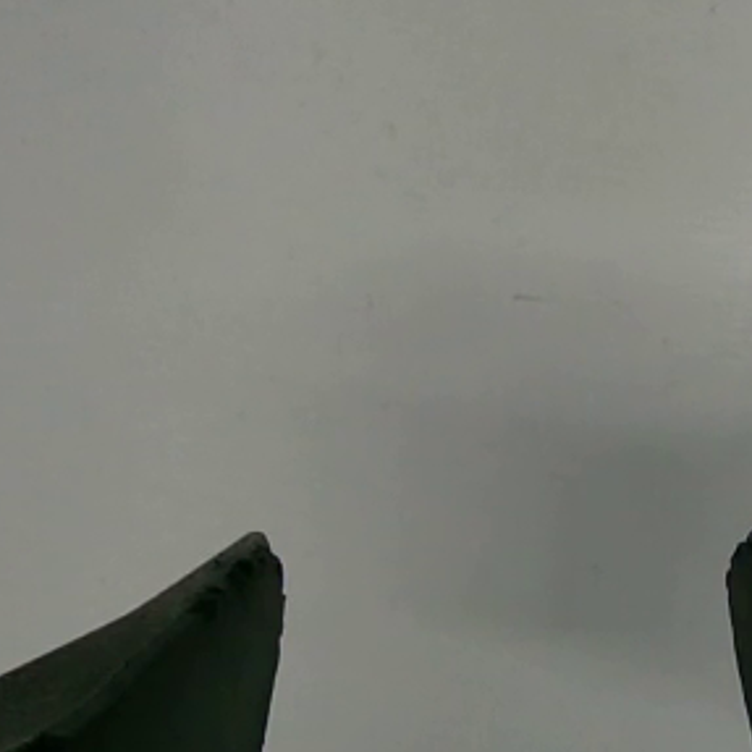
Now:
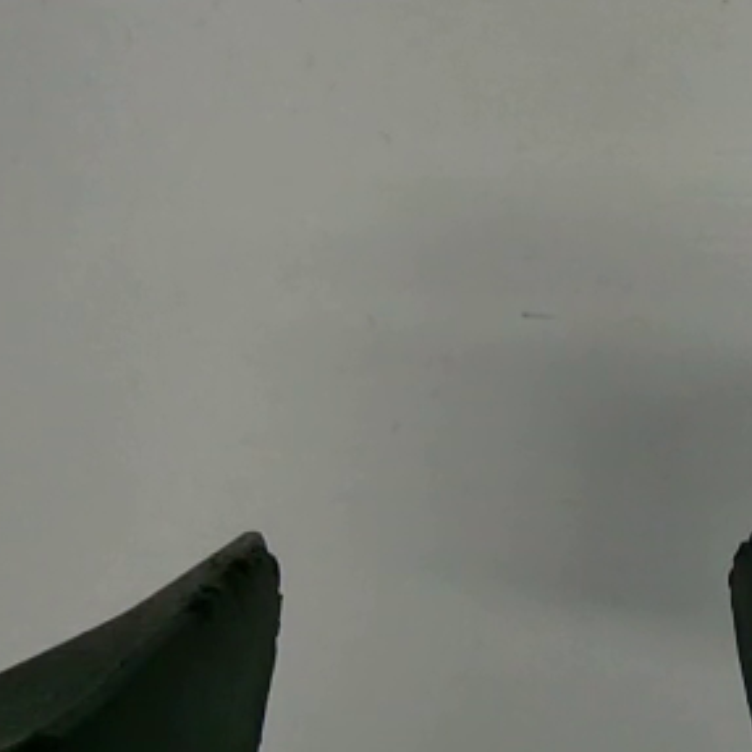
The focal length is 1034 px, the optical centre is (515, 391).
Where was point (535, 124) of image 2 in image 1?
[532, 119]
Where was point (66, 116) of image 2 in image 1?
[79, 103]
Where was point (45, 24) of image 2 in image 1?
[63, 15]
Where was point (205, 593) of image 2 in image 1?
on the gripper
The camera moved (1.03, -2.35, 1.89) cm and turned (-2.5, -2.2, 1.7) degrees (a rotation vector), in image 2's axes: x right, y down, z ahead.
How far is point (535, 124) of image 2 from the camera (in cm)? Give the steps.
Same point in image 1: (532, 119)
Lens distortion: small
Without the rotation = (532, 119) rotated by (2.5, 2.2, -1.7) degrees = (563, 69)
Disparity in y = 69 − 124 = -55 px
Pixels from centre = 69 − 391 = -322 px
Depth = (focal length × move down − pixels from centre × move ahead) ÷ disparity = (1034 × (-2.35) − (-322) × 1.89) ÷ (-55) = (-2429.9 − (-608.58)) ÷ (-55) = -1821.32 ÷ (-55) = 33.1 cm
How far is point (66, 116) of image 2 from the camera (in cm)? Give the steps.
Same point in image 1: (79, 103)
Lens distortion: small
Without the rotation = (79, 103) rotated by (2.5, 2.2, -1.7) degrees = (111, 71)
Disparity in x = 111 − 66 = 45 px
Pixels from centre = 111 − 515 = -404 px
Depth = (focal length × move right − pixels from centre × move ahead) ÷ disparity = (1034 × 1.03 − (-404) × 1.89) ÷ 45 = (1065.02 − (-763.56)) ÷ 45 = 1828.58 ÷ 45 = 40.6 cm
